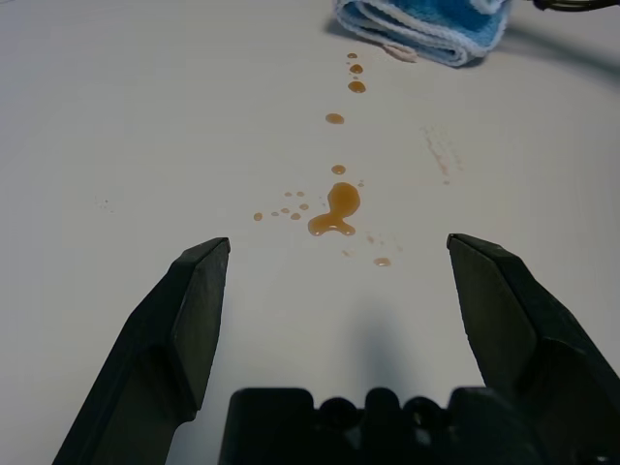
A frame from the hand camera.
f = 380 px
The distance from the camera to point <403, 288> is 0.19 meters.
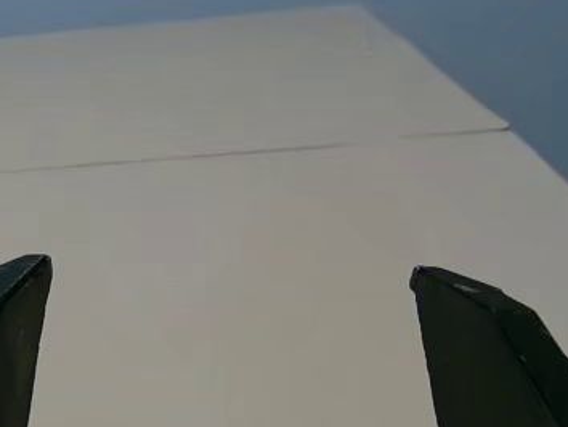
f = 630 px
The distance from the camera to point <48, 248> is 0.35 meters.
